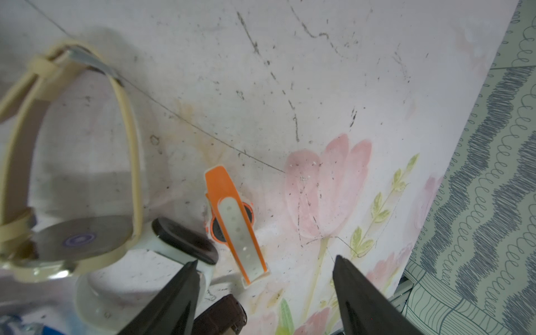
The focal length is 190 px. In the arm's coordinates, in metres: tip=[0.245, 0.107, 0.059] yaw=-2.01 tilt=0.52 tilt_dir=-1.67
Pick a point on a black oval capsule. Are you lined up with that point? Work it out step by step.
Black oval capsule: pixel (186, 243)
Going straight down, the gripper lands at: (260, 261)
Gap right in the picture: about -0.034 m
Gap up in the picture: about 0.008 m
Picture right, in the arm's axes = (cos(yaw), sin(yaw)) = (cos(-2.01), sin(-2.01)) = (-0.425, -0.905)
Picture up, in the arm's axes = (-sin(yaw), cos(yaw)) = (0.905, -0.425)
Move = gap right * picture right + gap up * picture up = -0.034 * (-0.425, -0.905) + 0.008 * (0.905, -0.425) = (0.022, 0.027) m
Target = tip + move = (0.245, 0.107) + (0.022, 0.027) = (0.267, 0.134) m
Length of the move = sqrt(0.022^2 + 0.027^2) = 0.035 m
Lined up (within 0.02 m)? 0.035 >= 0.02, so no
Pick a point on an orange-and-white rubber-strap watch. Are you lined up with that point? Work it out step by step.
Orange-and-white rubber-strap watch: pixel (235, 220)
Going straight down, the gripper lands at: (260, 261)
Gap right in the picture: about -0.011 m
Gap up in the picture: about 0.024 m
Picture right, in the arm's axes = (cos(yaw), sin(yaw)) = (cos(-2.01), sin(-2.01)) = (-0.425, -0.905)
Picture up, in the arm's axes = (-sin(yaw), cos(yaw)) = (0.905, -0.425)
Move = gap right * picture right + gap up * picture up = -0.011 * (-0.425, -0.905) + 0.024 * (0.905, -0.425) = (0.026, 0.000) m
Target = tip + move = (0.245, 0.107) + (0.026, 0.000) = (0.271, 0.107) m
Length of the move = sqrt(0.026^2 + 0.000^2) = 0.026 m
Lined up (within 0.02 m)? 0.026 >= 0.02, so no
